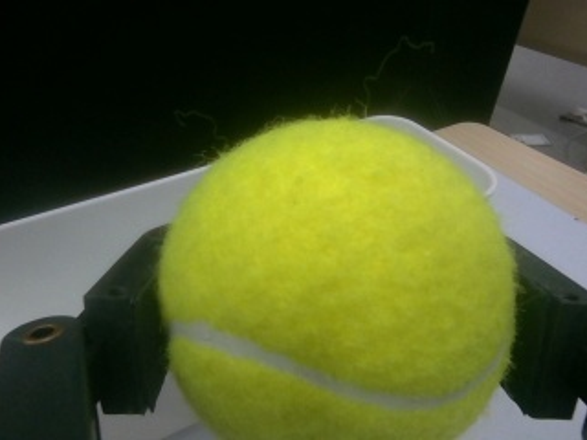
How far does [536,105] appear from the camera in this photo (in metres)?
2.036

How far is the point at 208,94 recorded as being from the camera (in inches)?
39.82

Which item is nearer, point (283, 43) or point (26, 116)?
point (26, 116)

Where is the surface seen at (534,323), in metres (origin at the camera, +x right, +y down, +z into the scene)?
(0.044, 0.019, 0.074)

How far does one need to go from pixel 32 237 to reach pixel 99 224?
32mm

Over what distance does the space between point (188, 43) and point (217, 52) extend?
0.075 m

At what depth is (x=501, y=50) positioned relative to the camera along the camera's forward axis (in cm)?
120.0

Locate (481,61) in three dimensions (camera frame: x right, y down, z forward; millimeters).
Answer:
(582, -492, 1244)

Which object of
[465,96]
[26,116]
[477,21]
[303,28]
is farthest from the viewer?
[465,96]

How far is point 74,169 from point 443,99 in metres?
1.169

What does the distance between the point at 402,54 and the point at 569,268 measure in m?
1.079

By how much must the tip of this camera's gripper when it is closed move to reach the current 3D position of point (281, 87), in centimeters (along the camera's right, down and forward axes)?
(-3.9, -37.4, 98.0)

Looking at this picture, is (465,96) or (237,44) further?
(465,96)

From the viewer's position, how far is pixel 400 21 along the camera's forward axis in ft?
3.719

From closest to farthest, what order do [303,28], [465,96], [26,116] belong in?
[26,116] < [303,28] < [465,96]

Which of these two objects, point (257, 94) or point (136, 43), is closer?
point (136, 43)

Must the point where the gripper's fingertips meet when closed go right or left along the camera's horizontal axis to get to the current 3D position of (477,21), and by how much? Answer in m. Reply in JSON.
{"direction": "right", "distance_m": 0.533}

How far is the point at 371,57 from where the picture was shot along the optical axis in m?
1.168

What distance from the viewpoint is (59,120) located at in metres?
0.888

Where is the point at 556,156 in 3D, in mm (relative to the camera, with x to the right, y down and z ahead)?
(1090, -262, 1669)

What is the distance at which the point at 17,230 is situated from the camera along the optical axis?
193 mm

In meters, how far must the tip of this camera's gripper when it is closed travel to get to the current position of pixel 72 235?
0.155

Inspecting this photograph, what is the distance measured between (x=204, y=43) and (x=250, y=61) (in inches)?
5.02

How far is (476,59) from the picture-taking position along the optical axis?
4.098 feet

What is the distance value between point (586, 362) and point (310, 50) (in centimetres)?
110.6

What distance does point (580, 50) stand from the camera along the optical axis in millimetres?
1460

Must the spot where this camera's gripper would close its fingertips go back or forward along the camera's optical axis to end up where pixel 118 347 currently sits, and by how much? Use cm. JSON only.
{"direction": "back", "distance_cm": 4.7}
